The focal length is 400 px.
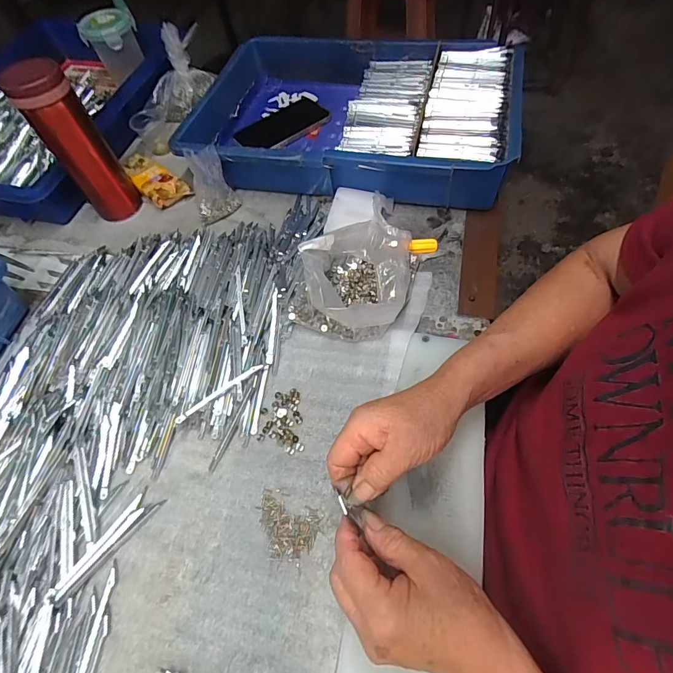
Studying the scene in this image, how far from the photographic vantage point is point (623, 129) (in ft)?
4.241

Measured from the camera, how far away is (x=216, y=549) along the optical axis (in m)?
0.347

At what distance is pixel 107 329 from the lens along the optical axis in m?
0.410

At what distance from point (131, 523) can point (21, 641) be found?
0.316ft

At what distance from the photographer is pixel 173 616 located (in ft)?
1.081

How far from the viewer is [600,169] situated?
124.3 cm

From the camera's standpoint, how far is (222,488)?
368 mm

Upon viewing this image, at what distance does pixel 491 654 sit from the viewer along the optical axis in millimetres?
231

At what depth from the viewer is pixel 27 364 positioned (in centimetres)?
42.8

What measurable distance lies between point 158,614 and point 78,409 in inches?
7.37

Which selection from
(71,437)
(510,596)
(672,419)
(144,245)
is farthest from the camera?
(144,245)

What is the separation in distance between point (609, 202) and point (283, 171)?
45.94 inches

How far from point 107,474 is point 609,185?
4.881 feet

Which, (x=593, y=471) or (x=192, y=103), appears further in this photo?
(x=192, y=103)

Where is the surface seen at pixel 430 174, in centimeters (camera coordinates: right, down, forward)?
(10.5, -18.3, 43.5)

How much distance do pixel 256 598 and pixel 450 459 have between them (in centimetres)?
18.3

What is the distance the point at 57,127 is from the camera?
17.12 inches

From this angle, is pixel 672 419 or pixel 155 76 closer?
pixel 672 419

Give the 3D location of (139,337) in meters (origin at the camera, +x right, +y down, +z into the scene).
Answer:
(-0.190, -0.002, 0.402)

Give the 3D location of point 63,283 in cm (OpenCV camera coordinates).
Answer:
(-32.0, -6.6, 48.8)

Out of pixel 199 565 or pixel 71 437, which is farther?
pixel 71 437

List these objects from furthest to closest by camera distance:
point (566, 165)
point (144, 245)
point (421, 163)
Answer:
1. point (566, 165)
2. point (144, 245)
3. point (421, 163)

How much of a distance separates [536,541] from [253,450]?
236 millimetres
